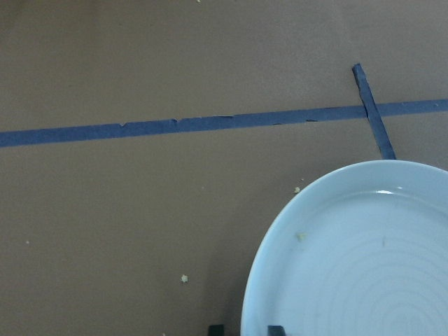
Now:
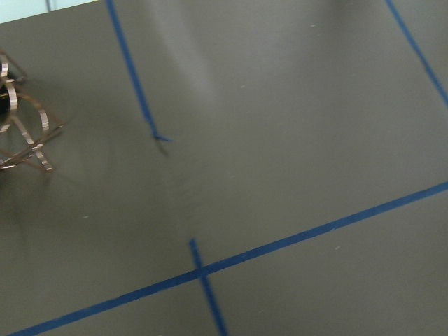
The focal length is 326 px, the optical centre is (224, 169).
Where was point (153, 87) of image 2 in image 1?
out of view
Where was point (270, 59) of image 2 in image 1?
out of view
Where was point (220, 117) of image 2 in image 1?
out of view
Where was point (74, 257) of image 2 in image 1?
[184, 51]
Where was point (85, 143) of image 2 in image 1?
out of view
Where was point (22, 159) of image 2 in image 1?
out of view
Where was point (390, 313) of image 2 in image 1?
out of view
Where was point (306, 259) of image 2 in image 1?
out of view
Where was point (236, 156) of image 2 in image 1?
out of view
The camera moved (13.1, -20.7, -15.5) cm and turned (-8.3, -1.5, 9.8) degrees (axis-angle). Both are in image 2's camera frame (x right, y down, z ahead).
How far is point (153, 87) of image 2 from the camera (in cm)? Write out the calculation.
Same point in image 1: out of view, so can't triangulate
Estimated depth ≈ 42.7 cm
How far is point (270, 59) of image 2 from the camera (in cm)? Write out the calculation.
Same point in image 1: out of view, so can't triangulate
Estimated depth ≈ 44.8 cm
